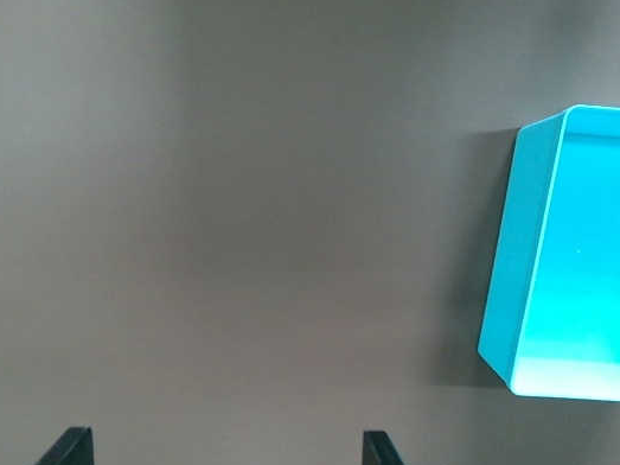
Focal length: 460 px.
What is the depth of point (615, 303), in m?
0.615
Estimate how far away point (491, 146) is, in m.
0.568
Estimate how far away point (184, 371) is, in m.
0.620
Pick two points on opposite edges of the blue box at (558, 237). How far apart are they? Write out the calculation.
True size ≈ 32.4 cm
Opposite edges: (558, 115), (558, 396)
Size in the image = 396 - 115 = 281 px
